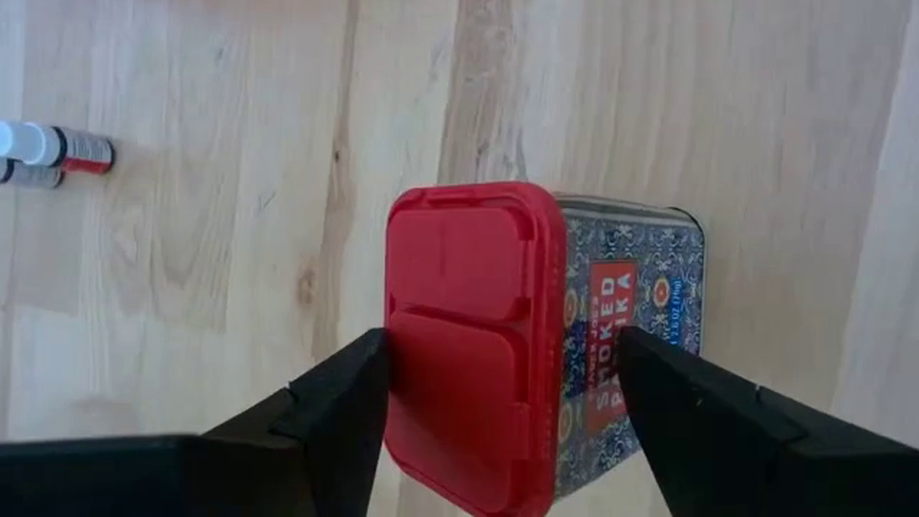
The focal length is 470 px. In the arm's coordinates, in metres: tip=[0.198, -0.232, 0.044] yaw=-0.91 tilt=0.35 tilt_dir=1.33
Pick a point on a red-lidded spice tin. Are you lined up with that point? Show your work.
Red-lidded spice tin: at (539, 365)
Going straight down, the gripper lands at: (506, 344)
Offset right in the image ~ 0.010 m
Offset up in the image ~ 0.003 m
Image right, in the arm's axes = (cos(yaw), sin(yaw)) = (cos(-0.91), sin(-0.91)) = (0.614, -0.790)
Image up, in the arm's axes = (-sin(yaw), cos(yaw)) = (0.790, 0.614)
Move = offset right * image right + offset up * image up = 0.010 * (0.614, -0.790) + 0.003 * (0.790, 0.614) = (0.009, -0.006) m
New position = tip + move = (0.198, -0.232) + (0.009, -0.006) = (0.207, -0.238) m
Distance to move = sqrt(0.009**2 + (-0.006)**2) = 0.011 m
Lined up (within 0.02 m)? 0.011 < 0.02, so yes
